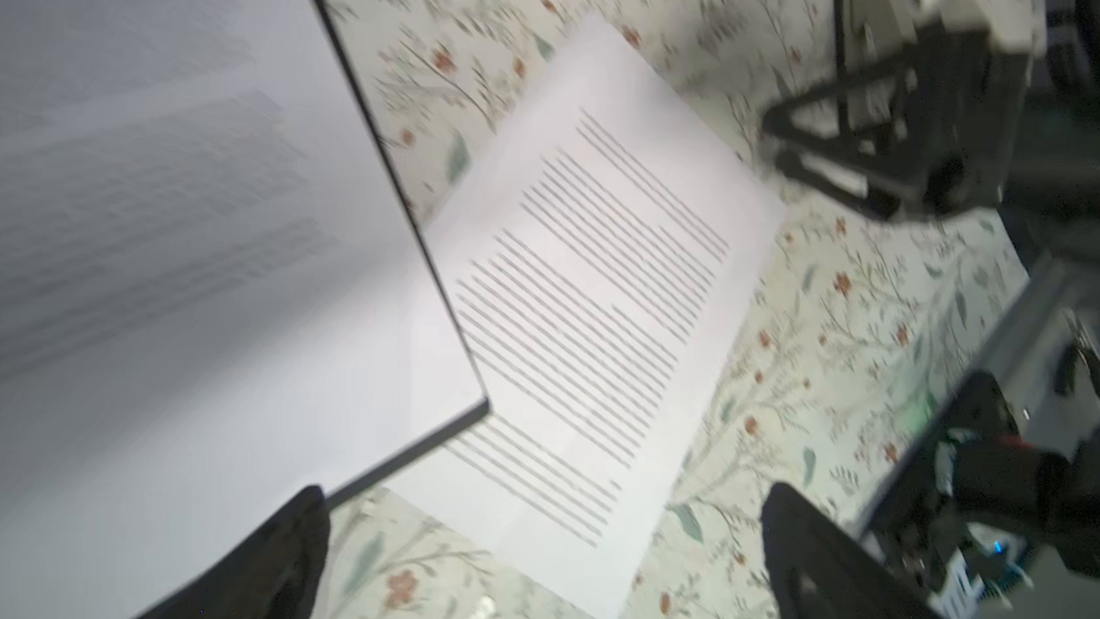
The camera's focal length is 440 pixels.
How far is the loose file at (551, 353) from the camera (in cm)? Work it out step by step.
True span: about 30.0 cm
Endpoints: (471, 541), (667, 83)
Apparent span = sqrt((667 - 471)^2 + (541 - 83)^2) = 498 px
Distance from the camera = focal length * true span / apparent span = 440 * 30.0 / 498 = 26.5 cm
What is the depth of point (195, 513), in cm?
18.7
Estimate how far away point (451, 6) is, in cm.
26.7
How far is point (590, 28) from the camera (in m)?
0.302
